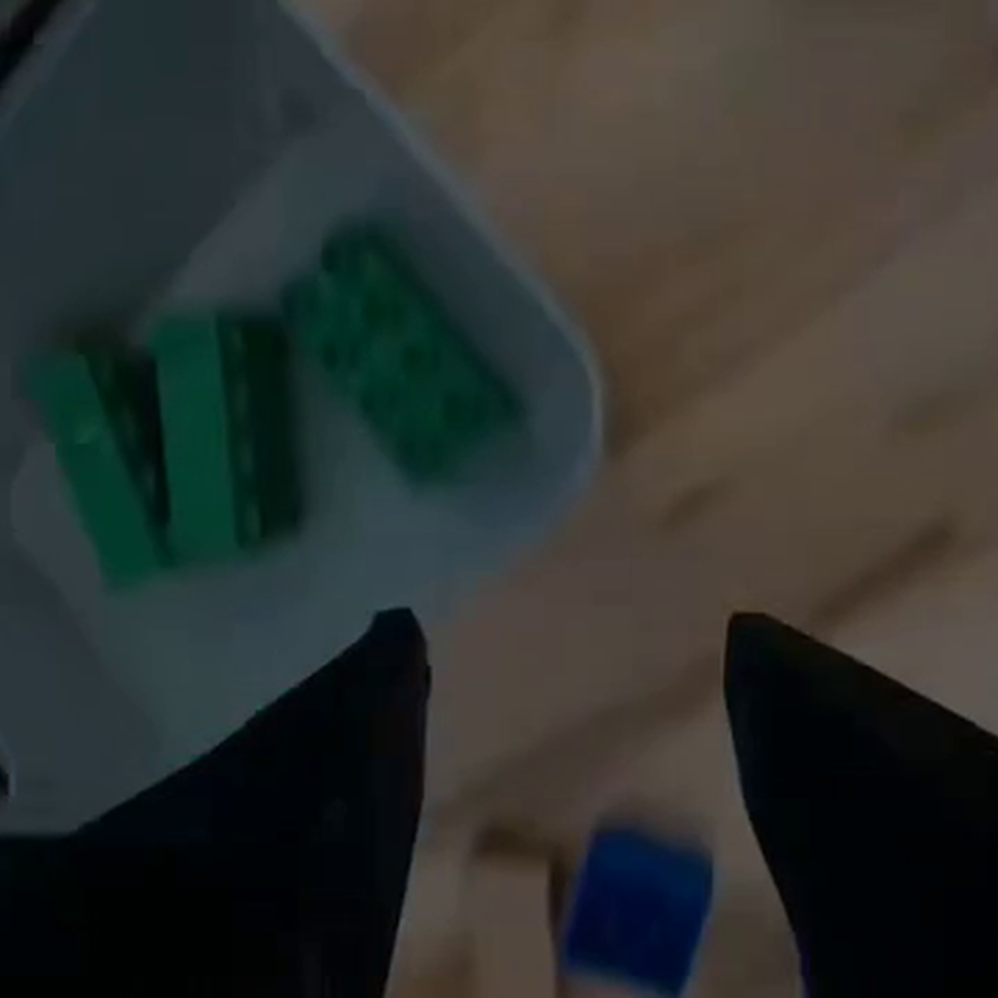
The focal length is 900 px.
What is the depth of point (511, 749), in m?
0.25
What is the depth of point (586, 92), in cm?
22.7
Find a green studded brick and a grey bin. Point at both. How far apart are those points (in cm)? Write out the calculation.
Green studded brick: pixel (90, 386), depth ≈ 23.6 cm
Grey bin: pixel (187, 142), depth ≈ 22.1 cm
Gap across the image ≈ 6.6 cm
Depth gap = 23.6 - 22.1 = 1.5 cm
Total distance = sqrt(gap across the image^2 + depth gap^2) = sqrt(6.6^2 + 1.5^2) = 6.8 cm
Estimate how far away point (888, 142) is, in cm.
20.9
